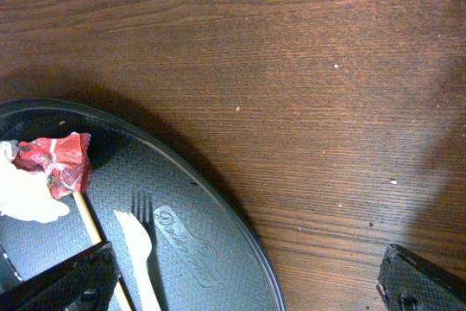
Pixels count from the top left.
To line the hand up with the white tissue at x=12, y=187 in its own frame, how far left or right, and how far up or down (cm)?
left: 21 cm / down: 5 cm
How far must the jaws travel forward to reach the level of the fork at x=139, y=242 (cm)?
12 cm
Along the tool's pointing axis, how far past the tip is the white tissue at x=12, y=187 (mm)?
133 mm
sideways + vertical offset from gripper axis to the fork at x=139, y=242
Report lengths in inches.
left: 4 in / down: 4 in
